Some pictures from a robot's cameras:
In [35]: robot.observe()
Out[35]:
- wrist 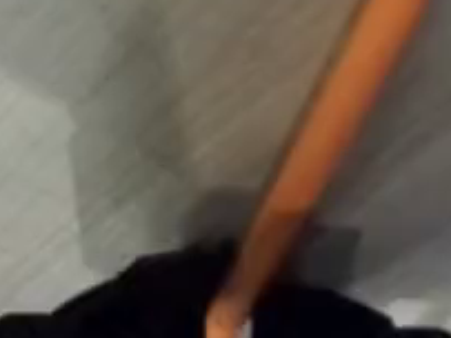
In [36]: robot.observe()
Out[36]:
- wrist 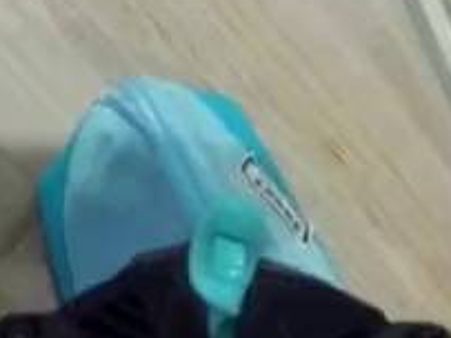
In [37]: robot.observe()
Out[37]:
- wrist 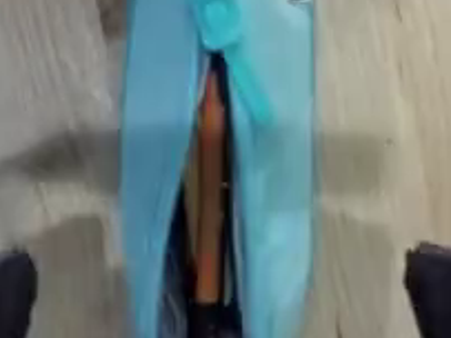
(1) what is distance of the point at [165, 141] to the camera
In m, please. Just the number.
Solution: 0.307
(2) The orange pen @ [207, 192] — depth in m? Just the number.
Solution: 0.329
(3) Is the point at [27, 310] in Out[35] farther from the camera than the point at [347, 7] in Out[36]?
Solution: Nope
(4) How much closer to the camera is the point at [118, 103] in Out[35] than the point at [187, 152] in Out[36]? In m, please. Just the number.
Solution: 0.041
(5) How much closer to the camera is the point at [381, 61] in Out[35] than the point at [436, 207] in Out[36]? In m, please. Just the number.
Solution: 0.151
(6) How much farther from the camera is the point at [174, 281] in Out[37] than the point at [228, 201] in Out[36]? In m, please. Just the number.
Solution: 0.154
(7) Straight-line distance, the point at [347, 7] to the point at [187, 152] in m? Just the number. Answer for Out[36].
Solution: 0.132
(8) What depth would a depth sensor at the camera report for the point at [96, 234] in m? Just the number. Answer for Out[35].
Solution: 0.200
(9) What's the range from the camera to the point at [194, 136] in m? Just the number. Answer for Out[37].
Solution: 0.313
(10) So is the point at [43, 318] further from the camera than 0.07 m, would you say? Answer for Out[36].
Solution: Yep
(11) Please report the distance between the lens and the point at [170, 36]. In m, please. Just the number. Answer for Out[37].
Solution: 0.326
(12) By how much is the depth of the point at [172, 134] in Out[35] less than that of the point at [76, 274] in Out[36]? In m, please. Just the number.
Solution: 0.072
